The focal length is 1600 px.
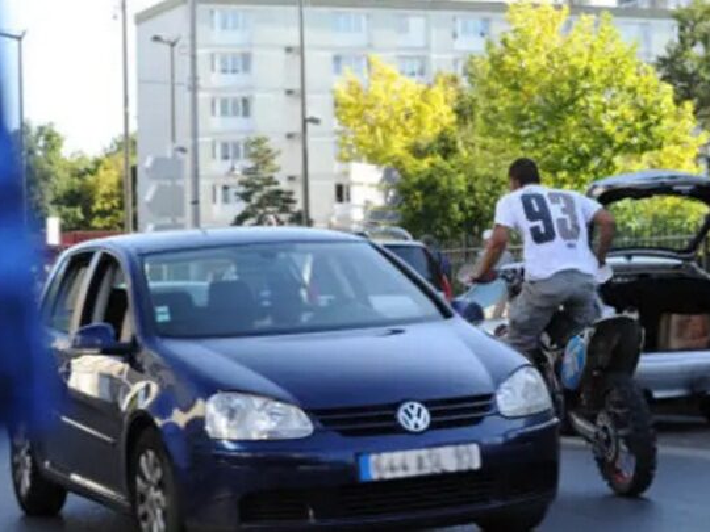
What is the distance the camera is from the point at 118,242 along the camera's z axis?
26.4 feet

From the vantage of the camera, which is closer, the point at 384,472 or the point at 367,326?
the point at 384,472

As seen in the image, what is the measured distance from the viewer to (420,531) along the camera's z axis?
6737 millimetres

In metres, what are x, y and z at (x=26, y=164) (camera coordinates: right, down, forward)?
(-0.29, -0.09, 1.44)

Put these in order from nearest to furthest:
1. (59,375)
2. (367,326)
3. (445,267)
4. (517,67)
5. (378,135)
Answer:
(59,375) → (367,326) → (445,267) → (517,67) → (378,135)

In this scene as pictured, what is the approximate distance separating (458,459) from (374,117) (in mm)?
64843

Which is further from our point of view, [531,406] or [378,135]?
[378,135]

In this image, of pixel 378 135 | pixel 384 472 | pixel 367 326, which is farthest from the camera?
pixel 378 135

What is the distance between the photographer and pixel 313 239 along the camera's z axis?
7935 mm

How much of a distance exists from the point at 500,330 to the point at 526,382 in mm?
6159

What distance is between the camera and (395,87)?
232 ft

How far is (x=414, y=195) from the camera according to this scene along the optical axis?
55.7m

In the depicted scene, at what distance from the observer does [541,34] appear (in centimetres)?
5350

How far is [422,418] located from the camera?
6.24 metres

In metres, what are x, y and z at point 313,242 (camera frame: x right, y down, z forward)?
(-0.20, -0.12, 7.88)

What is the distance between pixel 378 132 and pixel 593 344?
62.2 metres

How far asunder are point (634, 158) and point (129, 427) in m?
49.1

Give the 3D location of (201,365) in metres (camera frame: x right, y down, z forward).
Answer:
(-0.62, 0.41, 6.54)

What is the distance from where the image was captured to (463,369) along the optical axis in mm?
6568

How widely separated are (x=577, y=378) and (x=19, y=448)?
716 cm

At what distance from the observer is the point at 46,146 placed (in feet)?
5.07

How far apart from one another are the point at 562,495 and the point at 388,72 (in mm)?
63239
